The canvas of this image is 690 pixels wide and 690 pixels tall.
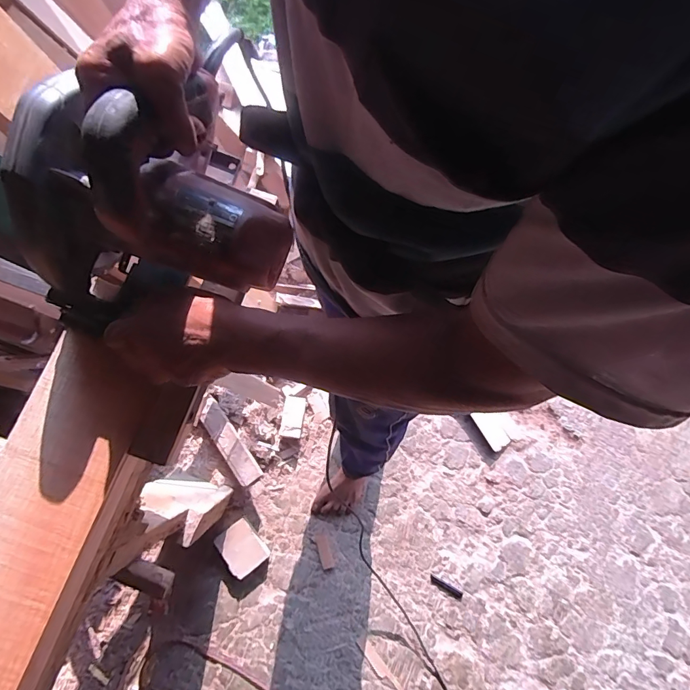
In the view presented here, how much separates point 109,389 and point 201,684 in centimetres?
102.2

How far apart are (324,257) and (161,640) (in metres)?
1.14

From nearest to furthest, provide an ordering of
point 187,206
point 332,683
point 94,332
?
point 187,206
point 94,332
point 332,683

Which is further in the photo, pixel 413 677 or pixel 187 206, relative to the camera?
pixel 413 677

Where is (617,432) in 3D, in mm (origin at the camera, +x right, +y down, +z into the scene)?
(797, 255, 1213)

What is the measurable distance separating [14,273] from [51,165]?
182 millimetres

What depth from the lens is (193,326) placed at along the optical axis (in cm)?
37.3

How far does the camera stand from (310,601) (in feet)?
3.62

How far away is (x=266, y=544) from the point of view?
3.725 feet

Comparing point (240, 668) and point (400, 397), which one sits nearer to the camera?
point (400, 397)

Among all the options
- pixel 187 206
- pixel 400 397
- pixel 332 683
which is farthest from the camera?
pixel 332 683

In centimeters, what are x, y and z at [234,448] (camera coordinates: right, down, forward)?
(-29.2, 27.3, 109.9)

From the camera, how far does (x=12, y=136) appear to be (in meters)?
0.32

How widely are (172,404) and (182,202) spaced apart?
0.21 metres

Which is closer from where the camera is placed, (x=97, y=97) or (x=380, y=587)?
(x=97, y=97)

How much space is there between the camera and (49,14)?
742 mm

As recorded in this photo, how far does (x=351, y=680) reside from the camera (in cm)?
106.1

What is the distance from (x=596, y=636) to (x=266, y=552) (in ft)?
2.94

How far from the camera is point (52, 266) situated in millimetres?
383

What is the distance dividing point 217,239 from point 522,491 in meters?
1.14

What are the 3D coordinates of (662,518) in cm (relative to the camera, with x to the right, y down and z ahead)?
(89.1, 48.7, 116.2)

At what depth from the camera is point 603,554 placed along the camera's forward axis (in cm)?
114.2

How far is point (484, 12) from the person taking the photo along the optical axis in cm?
13.6
